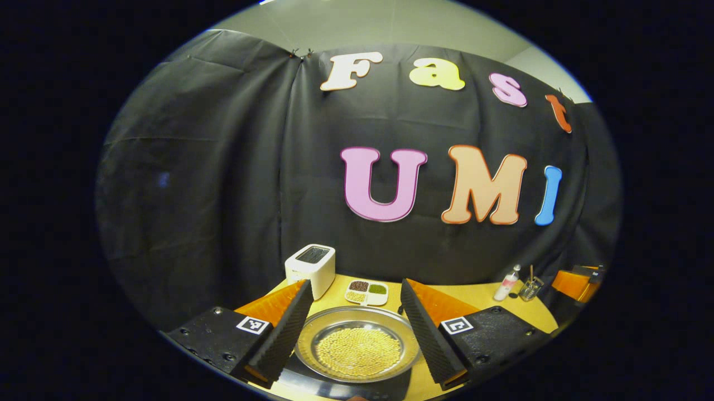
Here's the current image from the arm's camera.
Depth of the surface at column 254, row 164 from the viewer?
619mm
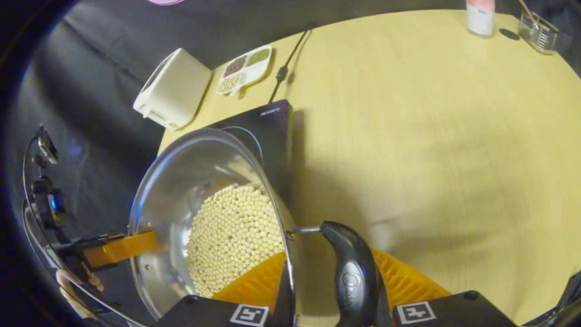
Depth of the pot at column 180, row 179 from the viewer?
253mm
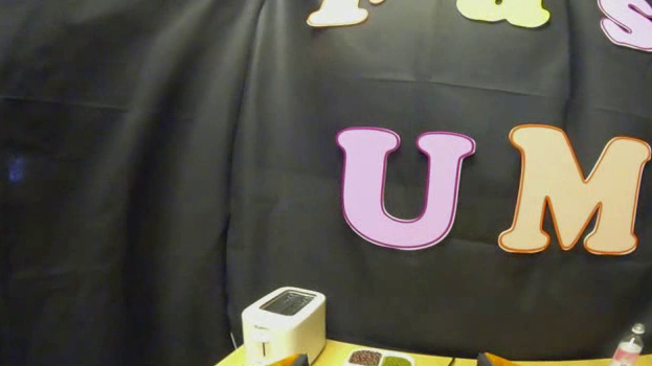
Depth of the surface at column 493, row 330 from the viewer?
603mm
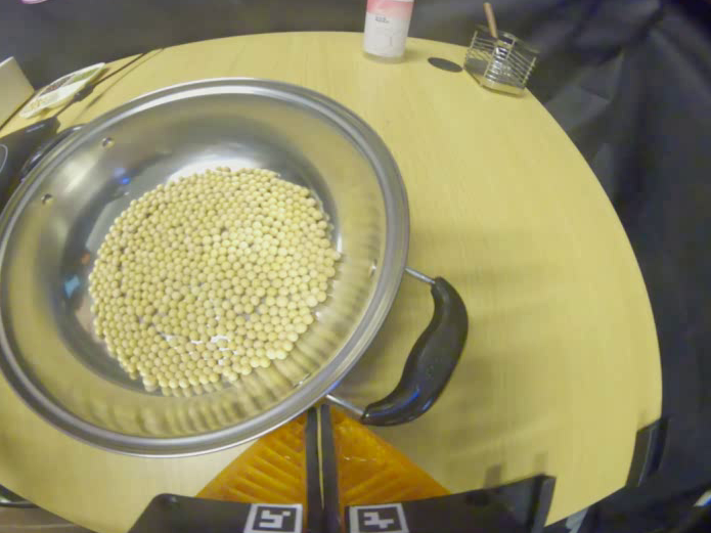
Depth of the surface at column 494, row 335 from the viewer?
212mm
